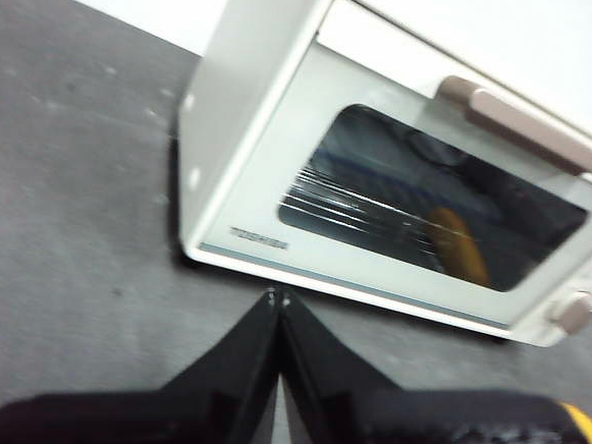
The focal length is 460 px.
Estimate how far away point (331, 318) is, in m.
0.345
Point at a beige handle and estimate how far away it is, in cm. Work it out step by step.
Position in the image: (573, 153)
Edges: (512, 141), (526, 113)
Apparent span = √((526 − 512)² + (141 − 113)²) = 31 px
True span ≈ 1.7 cm
Depth = focal length × true span ÷ apparent span = 460 × 1.7 ÷ 31 = 25.2 cm
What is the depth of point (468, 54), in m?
0.228
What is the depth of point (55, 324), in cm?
23.1
